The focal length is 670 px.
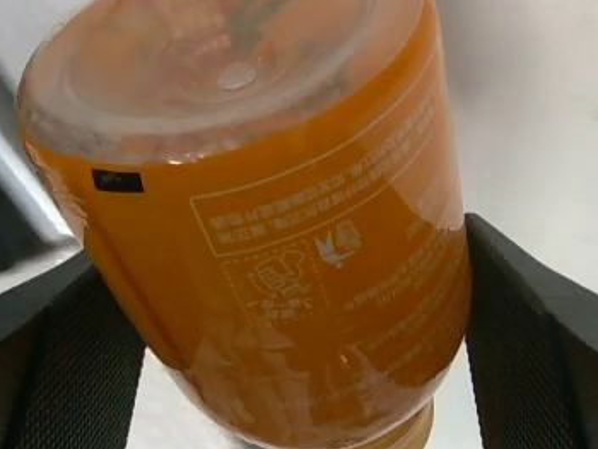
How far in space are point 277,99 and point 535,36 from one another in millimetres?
96

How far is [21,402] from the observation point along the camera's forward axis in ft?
0.280

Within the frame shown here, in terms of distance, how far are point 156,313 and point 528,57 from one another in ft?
0.355

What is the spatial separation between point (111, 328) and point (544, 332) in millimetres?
72

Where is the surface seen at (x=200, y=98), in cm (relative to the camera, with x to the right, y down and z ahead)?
(-1.3, -1.7, 8.7)

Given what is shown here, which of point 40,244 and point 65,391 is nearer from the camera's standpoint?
point 65,391

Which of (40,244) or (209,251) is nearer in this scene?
(209,251)

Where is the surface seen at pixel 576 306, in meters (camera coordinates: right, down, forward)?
(0.040, 0.012, 0.096)

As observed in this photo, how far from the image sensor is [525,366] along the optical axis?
102mm

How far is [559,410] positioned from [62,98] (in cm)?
8.0

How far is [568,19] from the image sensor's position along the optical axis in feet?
0.486

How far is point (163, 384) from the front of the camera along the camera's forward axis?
0.809 feet

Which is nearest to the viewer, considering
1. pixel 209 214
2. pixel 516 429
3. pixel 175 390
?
pixel 209 214

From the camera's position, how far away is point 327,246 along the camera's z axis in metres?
0.088

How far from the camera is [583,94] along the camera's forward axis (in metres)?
0.159

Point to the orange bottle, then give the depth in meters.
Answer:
[277, 236], 0.085 meters

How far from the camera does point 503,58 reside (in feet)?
0.514

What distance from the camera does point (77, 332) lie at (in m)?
0.103
